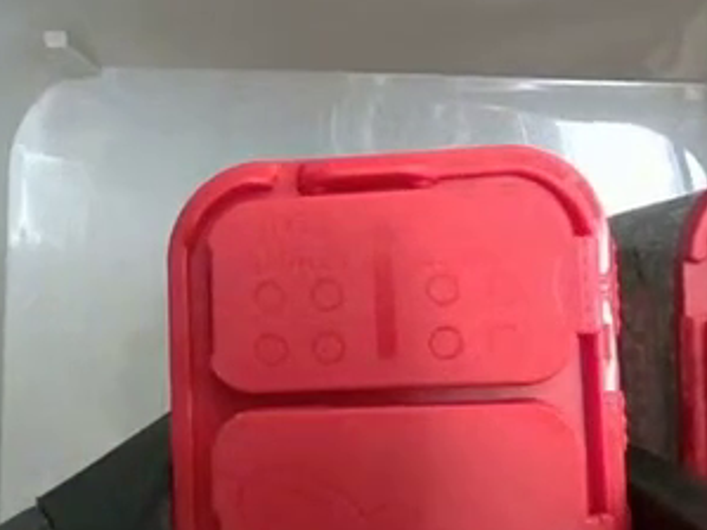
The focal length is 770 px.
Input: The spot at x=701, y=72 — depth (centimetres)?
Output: 16.6 cm.
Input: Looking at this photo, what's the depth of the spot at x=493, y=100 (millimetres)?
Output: 172 mm.
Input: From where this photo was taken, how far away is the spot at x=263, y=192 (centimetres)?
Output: 8.3 cm.
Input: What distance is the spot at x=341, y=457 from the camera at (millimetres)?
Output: 77 mm.
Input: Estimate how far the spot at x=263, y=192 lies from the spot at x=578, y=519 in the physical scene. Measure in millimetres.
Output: 47 mm.
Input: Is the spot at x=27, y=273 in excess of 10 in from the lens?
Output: No.
